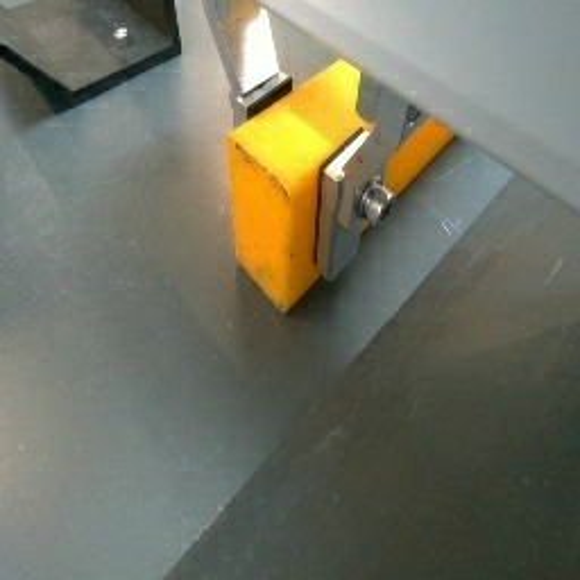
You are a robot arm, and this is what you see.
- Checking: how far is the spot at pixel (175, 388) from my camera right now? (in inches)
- Close to 5.1 in.
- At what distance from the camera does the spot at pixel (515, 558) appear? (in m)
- The spot at pixel (515, 558) sits about 0.048 m away.
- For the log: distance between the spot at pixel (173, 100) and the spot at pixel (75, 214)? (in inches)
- Around 3.3 in.
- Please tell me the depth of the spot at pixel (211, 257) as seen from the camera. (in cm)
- Close to 15.9 cm.
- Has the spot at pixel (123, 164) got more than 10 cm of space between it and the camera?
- yes
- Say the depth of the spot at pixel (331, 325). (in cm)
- Approximately 14.2 cm.
